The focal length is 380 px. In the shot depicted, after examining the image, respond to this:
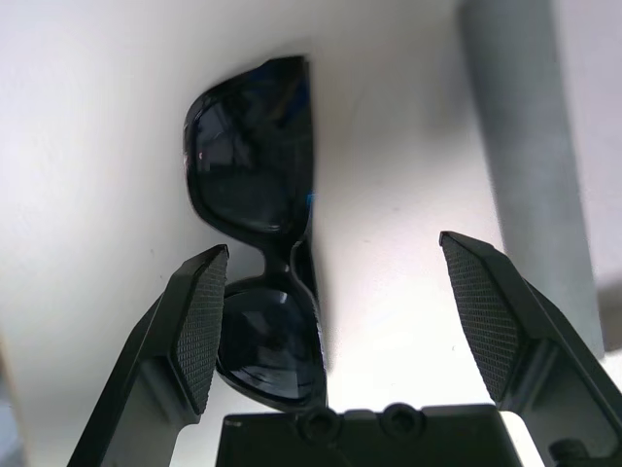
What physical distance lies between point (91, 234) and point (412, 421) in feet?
0.43

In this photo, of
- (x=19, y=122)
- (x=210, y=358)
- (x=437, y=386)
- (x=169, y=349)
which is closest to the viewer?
(x=169, y=349)

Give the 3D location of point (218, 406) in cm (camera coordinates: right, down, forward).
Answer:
(-3.8, 7.4, 16.3)

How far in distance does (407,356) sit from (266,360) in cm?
6.0

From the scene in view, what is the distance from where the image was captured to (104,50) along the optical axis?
128 millimetres

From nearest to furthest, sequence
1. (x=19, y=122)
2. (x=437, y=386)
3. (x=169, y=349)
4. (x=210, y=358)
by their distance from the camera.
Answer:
1. (x=169, y=349)
2. (x=210, y=358)
3. (x=19, y=122)
4. (x=437, y=386)

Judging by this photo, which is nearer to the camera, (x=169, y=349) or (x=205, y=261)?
(x=169, y=349)

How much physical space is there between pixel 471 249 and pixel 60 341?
15.8 centimetres

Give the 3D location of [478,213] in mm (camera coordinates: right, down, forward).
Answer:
(67, -8, 148)

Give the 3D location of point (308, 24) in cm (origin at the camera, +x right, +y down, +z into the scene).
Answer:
(0.1, -7.1, 13.0)

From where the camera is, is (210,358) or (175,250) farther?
(175,250)

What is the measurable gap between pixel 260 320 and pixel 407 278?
60mm

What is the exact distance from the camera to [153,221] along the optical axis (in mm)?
143

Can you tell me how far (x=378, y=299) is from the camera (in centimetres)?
15.4

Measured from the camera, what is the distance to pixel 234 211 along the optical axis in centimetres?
13.3

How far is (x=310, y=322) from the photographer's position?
14.1 cm

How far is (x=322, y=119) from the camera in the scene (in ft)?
0.45

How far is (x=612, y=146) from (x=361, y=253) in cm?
8.8

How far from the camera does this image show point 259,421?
0.07 metres

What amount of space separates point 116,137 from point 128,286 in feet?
0.19

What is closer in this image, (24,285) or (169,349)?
(169,349)

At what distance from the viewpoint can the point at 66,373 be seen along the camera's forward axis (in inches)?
6.14

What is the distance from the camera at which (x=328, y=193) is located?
0.14 m
